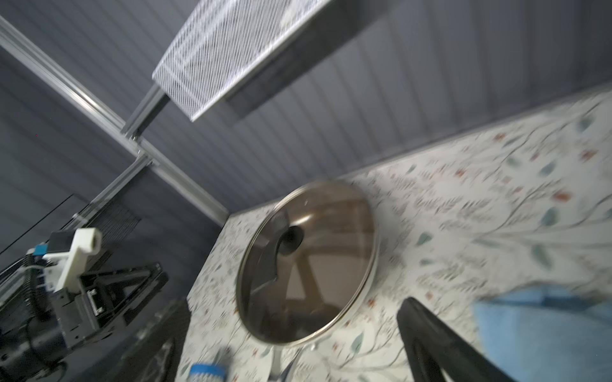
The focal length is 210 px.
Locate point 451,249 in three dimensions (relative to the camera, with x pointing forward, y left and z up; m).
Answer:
(0.331, -0.240, -0.090)

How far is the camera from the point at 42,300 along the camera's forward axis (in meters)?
0.25

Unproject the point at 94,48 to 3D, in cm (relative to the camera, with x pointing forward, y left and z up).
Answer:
(56.4, 53.4, 34.2)

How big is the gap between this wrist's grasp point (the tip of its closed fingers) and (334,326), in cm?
21.8

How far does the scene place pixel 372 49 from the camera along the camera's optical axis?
40.1 cm

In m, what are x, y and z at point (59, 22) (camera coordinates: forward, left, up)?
(0.541, 0.601, 0.390)

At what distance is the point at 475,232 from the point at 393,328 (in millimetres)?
184

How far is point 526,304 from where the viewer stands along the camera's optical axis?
241 millimetres

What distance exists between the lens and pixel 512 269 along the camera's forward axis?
274 millimetres

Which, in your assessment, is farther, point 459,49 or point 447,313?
point 459,49

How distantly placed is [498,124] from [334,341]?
19.10 inches

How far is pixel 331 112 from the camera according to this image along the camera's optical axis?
0.51m

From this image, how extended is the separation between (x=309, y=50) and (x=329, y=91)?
89 millimetres

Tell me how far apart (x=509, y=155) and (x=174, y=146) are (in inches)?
34.77

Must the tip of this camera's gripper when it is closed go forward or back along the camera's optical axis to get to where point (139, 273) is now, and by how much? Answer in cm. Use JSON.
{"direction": "forward", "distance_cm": 17.5}

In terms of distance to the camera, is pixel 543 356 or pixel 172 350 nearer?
pixel 172 350

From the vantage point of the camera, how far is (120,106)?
682mm

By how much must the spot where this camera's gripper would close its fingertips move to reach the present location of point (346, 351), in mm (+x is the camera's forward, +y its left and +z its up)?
(234, -76, -185)

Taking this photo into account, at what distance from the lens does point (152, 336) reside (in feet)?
0.22

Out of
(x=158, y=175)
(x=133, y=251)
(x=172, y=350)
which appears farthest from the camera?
(x=158, y=175)

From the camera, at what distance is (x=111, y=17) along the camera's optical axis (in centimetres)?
49.6

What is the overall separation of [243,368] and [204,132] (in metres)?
0.58

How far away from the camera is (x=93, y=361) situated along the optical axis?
0.880 feet

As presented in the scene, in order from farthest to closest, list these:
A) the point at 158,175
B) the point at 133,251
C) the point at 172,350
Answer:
the point at 158,175 → the point at 133,251 → the point at 172,350

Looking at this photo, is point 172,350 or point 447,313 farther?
point 447,313

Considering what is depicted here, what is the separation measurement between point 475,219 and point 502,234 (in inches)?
1.48

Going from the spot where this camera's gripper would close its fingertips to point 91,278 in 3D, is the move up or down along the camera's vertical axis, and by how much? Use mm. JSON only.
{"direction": "down", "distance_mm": 47}
